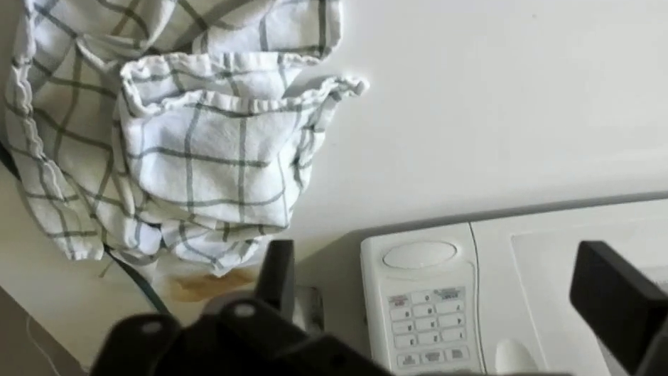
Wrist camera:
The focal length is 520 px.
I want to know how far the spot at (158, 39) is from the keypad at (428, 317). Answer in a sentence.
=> From the spot at (158, 39) to the keypad at (428, 317) it is 11.5 in.
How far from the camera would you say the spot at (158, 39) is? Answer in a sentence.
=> The z-distance from the camera to the spot at (158, 39) is 13.0 in.
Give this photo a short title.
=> Checked cloth beside a white appliance
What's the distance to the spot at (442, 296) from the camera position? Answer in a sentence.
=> In camera coordinates, the spot at (442, 296) has a depth of 17.2 in.
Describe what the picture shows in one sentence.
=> A crumpled white cloth with grey-green checks lies on a pale surface near a white appliance with a keypad, with dark gripper fingers at the bottom and right edges.
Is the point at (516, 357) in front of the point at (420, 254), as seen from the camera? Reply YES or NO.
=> YES.
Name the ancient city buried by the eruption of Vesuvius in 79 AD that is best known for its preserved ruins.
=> Pompeii
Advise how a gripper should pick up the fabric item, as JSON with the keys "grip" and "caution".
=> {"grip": "pinch a raised fold and lift slowly", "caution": "avoid snagging the dark cord-like strip near it"}
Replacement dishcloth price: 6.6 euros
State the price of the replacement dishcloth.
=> 6.6 euros
